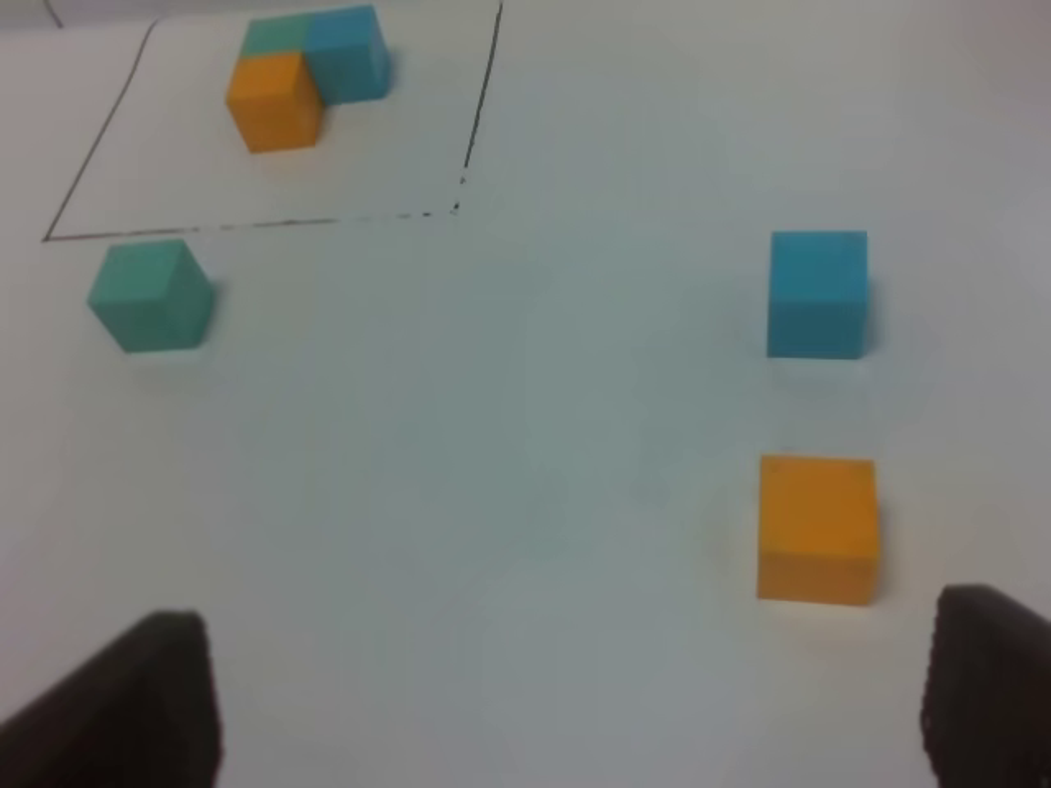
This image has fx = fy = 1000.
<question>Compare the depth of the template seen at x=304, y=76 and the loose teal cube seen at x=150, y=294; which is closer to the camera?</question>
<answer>The loose teal cube, by the look of it.</answer>
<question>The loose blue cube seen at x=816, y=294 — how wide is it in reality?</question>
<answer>roughly 3.9 centimeters</answer>
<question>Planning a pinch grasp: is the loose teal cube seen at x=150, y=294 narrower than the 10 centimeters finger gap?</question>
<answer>Yes</answer>
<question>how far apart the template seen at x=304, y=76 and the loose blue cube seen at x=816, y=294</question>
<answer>Estimated: 32.8 centimeters.</answer>
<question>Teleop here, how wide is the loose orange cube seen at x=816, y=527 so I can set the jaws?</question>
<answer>It measures about 4.0 centimeters.</answer>
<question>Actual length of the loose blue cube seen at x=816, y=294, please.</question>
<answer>Estimated 5.5 centimeters.</answer>
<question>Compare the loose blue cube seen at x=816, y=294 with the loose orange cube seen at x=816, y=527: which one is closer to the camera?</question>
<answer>It looks like the loose orange cube is nearer.</answer>
